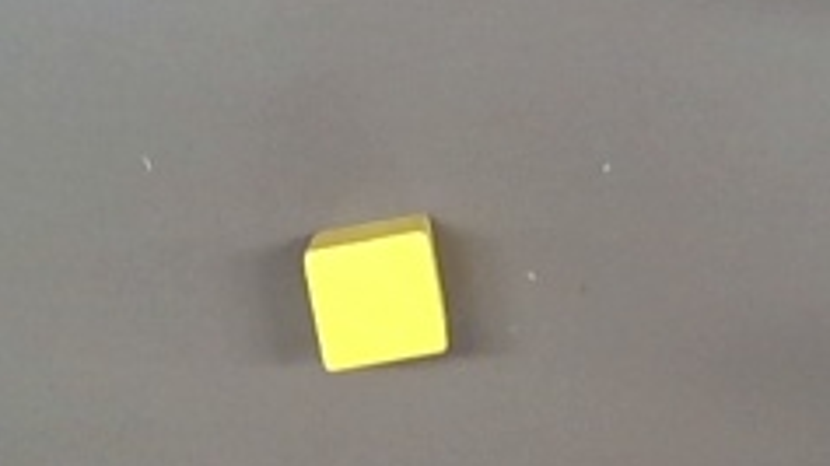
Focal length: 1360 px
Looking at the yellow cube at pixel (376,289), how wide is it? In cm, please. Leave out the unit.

5.3

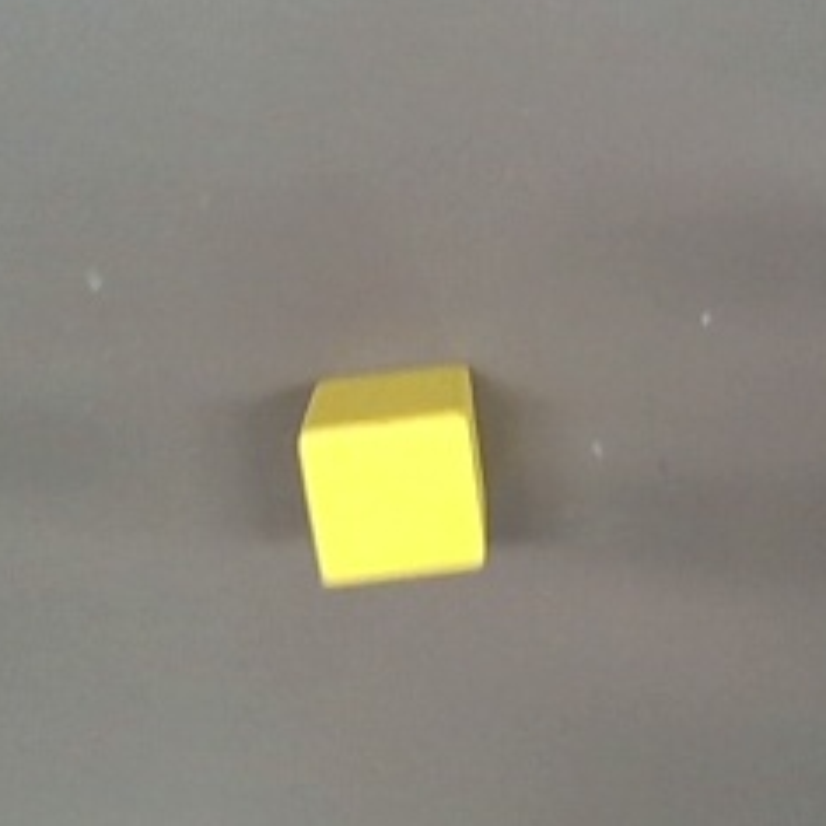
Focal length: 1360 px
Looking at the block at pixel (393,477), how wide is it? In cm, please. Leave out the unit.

5.2

